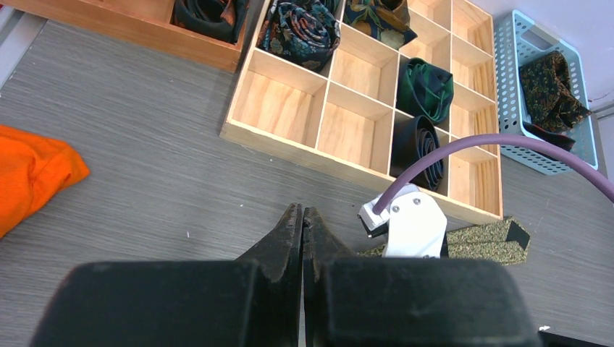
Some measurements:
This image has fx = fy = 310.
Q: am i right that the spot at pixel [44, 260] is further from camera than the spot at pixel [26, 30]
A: No
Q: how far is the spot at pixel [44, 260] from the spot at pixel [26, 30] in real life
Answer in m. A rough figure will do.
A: 0.26m
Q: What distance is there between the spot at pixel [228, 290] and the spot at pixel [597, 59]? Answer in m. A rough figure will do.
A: 0.98m
